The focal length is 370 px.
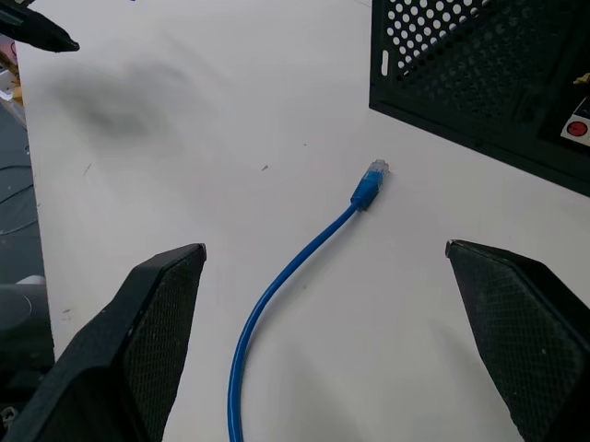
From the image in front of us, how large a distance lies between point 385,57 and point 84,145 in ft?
0.847

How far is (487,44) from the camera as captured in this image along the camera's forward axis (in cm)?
20.2

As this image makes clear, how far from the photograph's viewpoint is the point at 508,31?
190 mm

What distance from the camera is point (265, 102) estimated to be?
1.015ft

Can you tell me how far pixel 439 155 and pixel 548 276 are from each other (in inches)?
7.72

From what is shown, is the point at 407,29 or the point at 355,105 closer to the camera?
the point at 407,29

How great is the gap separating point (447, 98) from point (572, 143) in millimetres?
76

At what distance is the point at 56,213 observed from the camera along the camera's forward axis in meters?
0.268

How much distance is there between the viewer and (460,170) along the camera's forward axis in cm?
24.2

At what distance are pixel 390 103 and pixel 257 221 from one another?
139 mm

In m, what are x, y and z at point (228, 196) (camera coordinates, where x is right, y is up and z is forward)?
(-0.042, 0.016, 0.247)

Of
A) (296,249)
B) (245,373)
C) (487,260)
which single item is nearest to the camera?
(487,260)

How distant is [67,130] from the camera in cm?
33.3

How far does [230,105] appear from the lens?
0.314 metres

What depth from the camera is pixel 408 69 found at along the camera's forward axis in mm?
246

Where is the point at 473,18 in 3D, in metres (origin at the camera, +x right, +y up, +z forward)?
(0.101, 0.111, 0.198)

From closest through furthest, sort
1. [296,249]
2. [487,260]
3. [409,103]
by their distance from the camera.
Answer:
1. [487,260]
2. [296,249]
3. [409,103]

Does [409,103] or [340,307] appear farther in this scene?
[409,103]

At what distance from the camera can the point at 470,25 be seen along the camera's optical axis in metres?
0.201

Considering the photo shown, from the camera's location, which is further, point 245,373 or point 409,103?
point 409,103

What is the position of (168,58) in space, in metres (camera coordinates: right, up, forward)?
(-0.129, 0.172, 0.382)

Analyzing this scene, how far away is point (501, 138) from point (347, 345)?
16.9 cm

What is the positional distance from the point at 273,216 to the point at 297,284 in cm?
5.2
